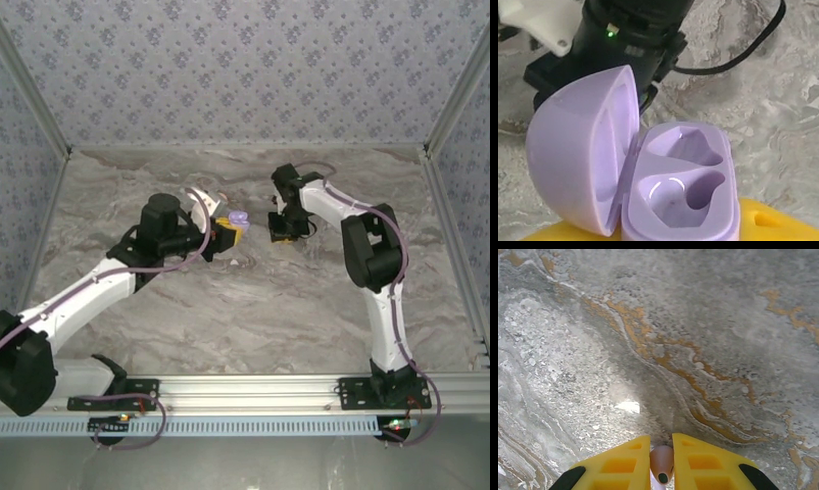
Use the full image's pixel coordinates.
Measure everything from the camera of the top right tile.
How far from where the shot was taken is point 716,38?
47.4 centimetres

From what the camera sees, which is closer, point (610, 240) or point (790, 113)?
point (610, 240)

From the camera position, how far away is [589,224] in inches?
2.75

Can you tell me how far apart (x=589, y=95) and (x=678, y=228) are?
28 millimetres

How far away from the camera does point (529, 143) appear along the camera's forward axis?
2.83 inches

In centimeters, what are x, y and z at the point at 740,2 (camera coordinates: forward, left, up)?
(52.4, -10.5, 15.0)

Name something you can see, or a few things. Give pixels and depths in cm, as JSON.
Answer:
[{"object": "lilac charging case", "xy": [680, 205], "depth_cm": 8.2}]

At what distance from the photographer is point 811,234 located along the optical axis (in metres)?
0.073

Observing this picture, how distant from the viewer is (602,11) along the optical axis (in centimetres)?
23.4

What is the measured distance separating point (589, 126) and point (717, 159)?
1.32 inches

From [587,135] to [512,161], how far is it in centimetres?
28.6

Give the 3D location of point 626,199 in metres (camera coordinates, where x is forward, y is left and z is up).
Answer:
(0.076, 0.005, -0.014)

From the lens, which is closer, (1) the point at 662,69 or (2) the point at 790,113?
(1) the point at 662,69

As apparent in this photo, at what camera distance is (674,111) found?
399 millimetres

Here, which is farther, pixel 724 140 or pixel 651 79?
pixel 651 79

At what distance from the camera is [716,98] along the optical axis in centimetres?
42.3

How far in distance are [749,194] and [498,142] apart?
0.691ft

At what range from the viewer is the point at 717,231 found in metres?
0.067
